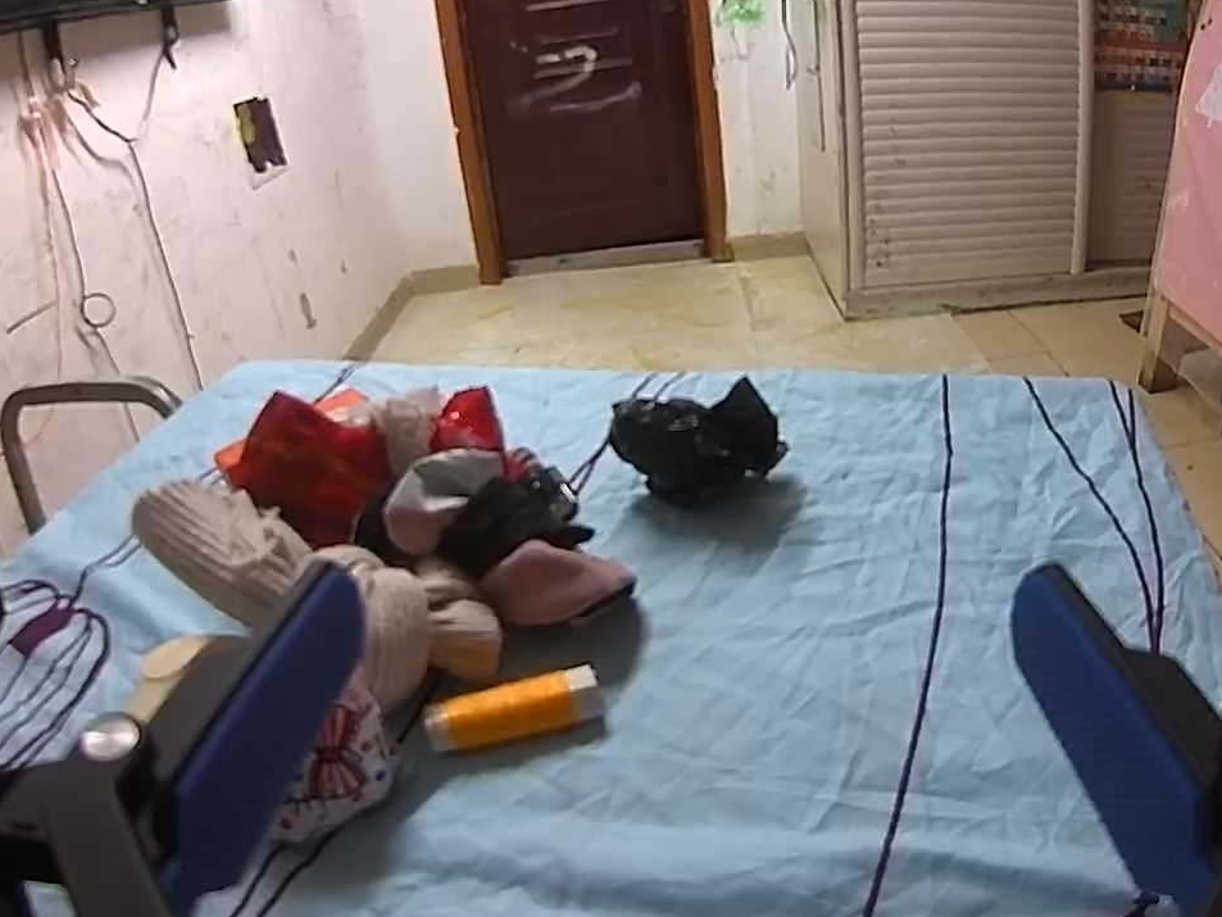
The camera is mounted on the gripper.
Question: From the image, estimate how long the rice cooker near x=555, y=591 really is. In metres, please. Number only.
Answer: no rice cooker visible

Question: Ignore everything else; how wide is the crumpled black bag near x=700, y=434 (metres)? Number only.
Answer: 0.046

